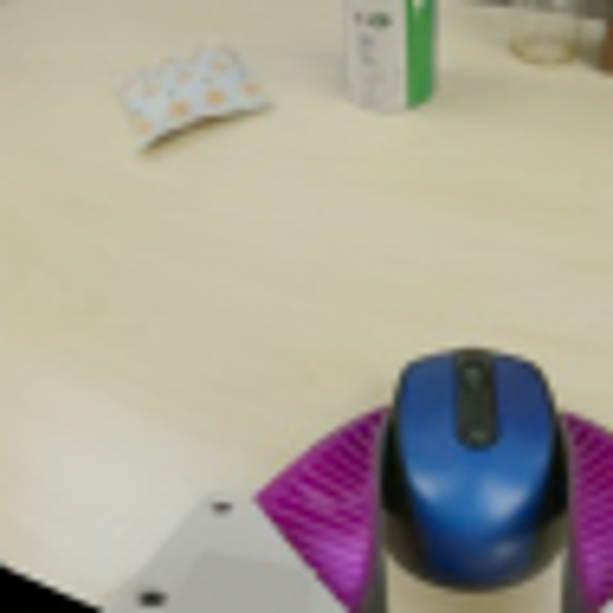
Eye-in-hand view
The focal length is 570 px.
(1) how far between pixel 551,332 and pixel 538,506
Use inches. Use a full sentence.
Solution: A string stretched from pixel 551,332 to pixel 538,506 would measure 5.9 in.
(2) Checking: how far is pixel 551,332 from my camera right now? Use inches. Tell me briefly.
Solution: The z-distance from the camera to pixel 551,332 is 9.8 in.
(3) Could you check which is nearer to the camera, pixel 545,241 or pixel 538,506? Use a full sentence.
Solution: In the depth comparison of pixel 545,241 and pixel 538,506, the closer one is pixel 538,506.
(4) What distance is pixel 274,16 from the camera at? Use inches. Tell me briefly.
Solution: The camera is separated from pixel 274,16 by 20.7 in.
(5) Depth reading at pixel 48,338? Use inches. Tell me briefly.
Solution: Pixel 48,338 is at a depth of 12.0 in.
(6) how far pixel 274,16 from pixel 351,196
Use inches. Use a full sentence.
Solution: The direct distance between pixel 274,16 and pixel 351,196 works out to 12.0 in.
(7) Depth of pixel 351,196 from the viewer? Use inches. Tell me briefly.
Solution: The camera sees pixel 351,196 at a depth of 13.1 in.
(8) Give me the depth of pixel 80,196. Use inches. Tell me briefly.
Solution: The image puts pixel 80,196 at a depth of 14.9 in.
